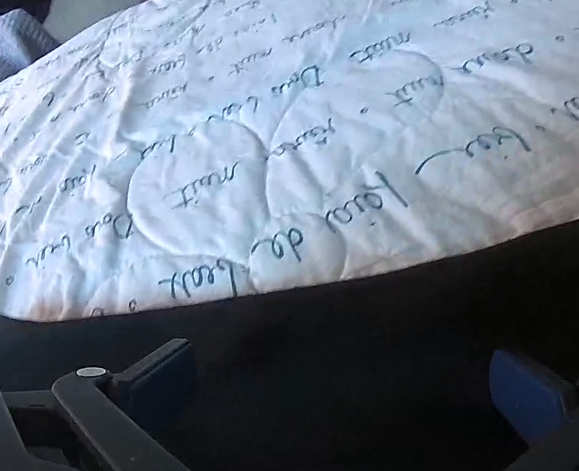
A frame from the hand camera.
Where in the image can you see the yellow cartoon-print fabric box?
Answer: This photo doesn't show any yellow cartoon-print fabric box.
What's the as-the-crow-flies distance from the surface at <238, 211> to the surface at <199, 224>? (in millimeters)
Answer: 21 mm
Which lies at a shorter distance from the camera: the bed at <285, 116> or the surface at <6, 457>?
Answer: the surface at <6, 457>
